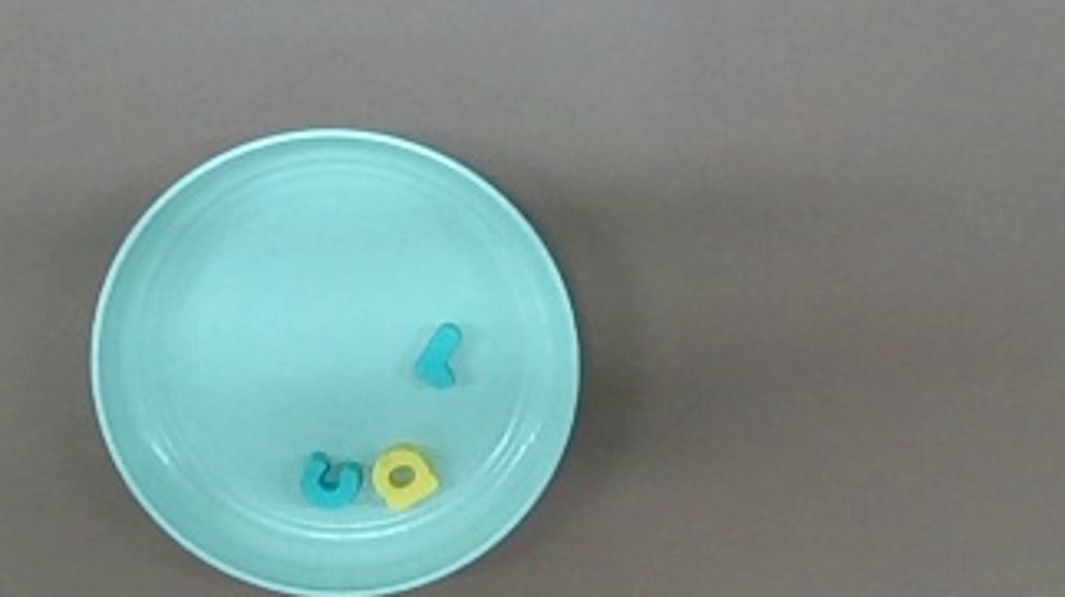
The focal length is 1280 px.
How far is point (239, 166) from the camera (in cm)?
51.3
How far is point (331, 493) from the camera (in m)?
0.544
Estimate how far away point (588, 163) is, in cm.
53.4
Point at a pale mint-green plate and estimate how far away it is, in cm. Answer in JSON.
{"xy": [278, 298], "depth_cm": 53.6}
